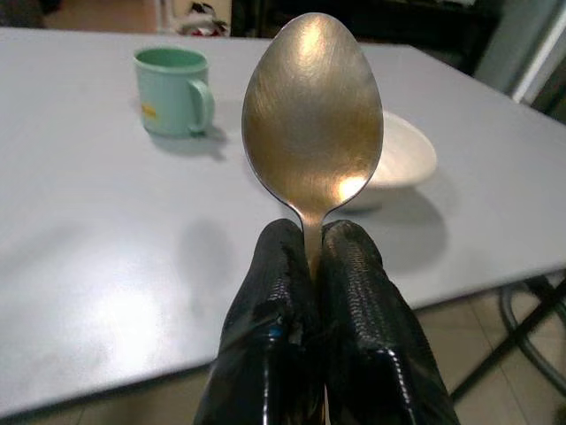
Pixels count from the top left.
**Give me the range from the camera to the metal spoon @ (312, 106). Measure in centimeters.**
11.5 centimeters

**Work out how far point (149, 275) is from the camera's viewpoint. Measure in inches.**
10.3 inches

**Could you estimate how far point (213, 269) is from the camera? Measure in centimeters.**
27.2 centimeters

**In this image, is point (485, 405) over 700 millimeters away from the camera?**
yes

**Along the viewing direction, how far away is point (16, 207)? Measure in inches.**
11.7 inches

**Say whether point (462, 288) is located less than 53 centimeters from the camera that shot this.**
yes

